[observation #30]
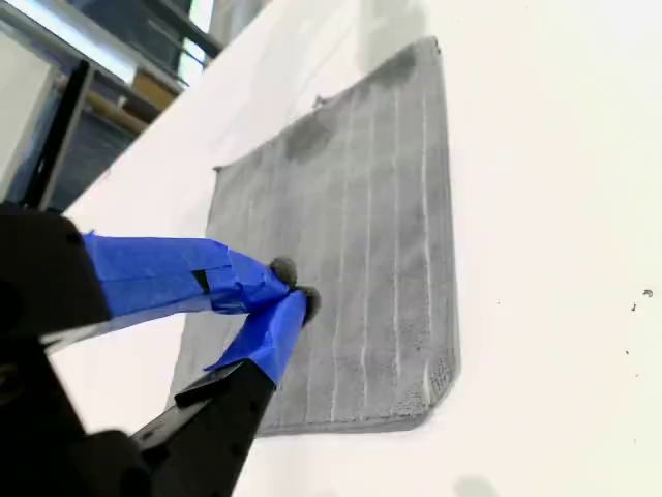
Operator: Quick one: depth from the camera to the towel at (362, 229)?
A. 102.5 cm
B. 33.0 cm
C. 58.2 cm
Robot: B.
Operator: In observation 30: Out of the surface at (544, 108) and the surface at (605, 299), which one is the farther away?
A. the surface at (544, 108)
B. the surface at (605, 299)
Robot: A.
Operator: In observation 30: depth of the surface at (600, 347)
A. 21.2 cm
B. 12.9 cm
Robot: A.
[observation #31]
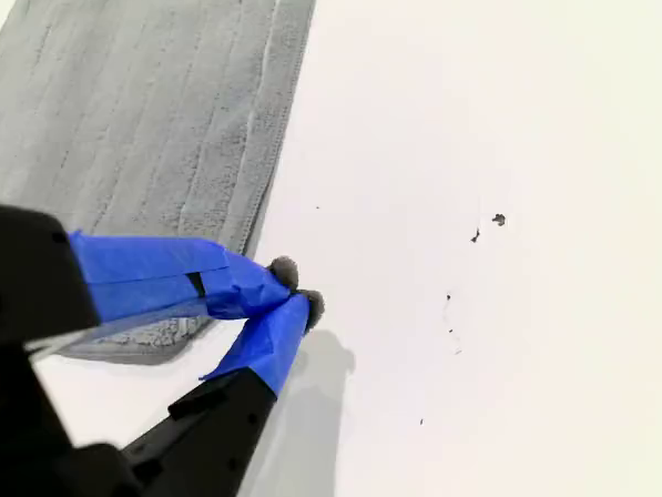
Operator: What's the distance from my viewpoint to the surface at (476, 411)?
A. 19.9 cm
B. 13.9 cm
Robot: B.
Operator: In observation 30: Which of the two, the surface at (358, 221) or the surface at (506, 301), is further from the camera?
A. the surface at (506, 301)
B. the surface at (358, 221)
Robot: B.
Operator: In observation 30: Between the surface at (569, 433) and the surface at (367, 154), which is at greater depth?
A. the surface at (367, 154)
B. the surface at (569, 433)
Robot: A.
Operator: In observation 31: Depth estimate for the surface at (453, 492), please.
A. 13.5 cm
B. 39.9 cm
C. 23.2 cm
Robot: A.
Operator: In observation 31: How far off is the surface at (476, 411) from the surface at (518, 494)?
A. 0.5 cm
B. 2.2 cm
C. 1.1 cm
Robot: B.
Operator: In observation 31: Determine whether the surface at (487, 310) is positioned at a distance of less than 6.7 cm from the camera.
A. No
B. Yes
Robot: A.
